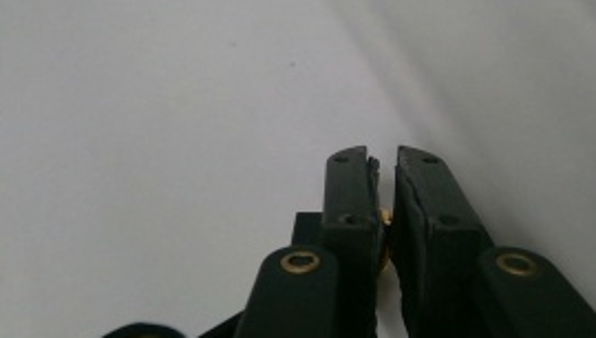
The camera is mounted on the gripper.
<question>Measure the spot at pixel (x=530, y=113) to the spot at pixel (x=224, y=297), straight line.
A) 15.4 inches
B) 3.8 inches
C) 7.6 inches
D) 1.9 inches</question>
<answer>B)</answer>
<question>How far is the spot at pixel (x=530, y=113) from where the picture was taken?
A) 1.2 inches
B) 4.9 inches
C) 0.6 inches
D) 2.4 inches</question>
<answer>B)</answer>
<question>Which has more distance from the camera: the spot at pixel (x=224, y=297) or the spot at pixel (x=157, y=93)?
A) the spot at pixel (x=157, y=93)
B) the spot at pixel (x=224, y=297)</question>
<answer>A)</answer>
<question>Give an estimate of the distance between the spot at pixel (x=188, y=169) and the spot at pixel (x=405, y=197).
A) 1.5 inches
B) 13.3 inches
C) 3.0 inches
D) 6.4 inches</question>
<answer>C)</answer>
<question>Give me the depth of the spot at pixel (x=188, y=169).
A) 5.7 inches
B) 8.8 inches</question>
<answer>A)</answer>
